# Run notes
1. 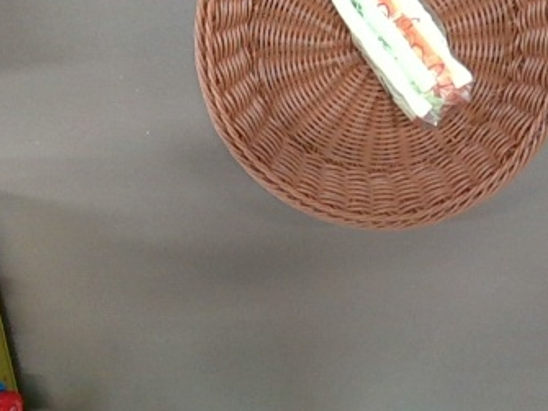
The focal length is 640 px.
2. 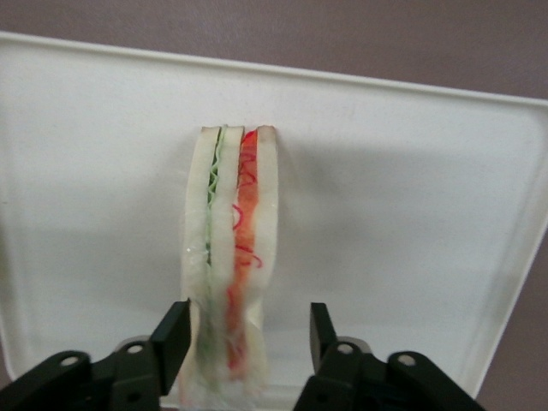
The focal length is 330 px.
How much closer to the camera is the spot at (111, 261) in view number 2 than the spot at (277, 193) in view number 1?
295 millimeters.
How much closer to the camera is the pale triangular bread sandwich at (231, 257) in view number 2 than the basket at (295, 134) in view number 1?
412 millimeters.
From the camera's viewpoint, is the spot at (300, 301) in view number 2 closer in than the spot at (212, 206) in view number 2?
No.
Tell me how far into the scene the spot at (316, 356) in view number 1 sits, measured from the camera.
Roughly 645 millimeters.
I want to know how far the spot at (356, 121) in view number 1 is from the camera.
Roughly 546 millimeters.
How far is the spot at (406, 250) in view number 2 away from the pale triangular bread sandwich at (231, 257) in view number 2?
Roughly 151 millimeters.
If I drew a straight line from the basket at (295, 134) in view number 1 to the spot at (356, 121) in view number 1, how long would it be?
Roughly 55 millimeters.
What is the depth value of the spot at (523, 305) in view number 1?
Roughly 598 millimeters.
